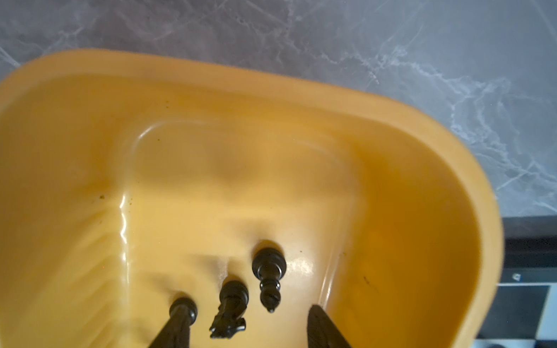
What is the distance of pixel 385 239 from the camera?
115mm

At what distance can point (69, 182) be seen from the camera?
95 millimetres

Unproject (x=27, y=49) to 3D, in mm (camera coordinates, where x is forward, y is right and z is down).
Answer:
(113, -134, -62)

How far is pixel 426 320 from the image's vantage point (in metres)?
0.088

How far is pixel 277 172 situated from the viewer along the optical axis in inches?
5.04

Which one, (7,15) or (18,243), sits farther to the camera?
(7,15)

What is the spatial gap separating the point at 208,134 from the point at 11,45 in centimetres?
11.5

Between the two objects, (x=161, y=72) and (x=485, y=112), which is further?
(x=485, y=112)

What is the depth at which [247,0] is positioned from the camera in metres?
0.115

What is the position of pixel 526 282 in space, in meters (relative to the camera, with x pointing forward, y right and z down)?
(0.132, 0.121, 0.051)

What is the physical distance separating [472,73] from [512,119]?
3.0cm

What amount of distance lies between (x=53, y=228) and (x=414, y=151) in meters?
0.138

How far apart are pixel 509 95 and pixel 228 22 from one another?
138 mm

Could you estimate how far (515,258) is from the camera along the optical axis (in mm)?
133

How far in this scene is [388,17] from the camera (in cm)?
11.9

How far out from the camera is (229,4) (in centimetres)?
11.4

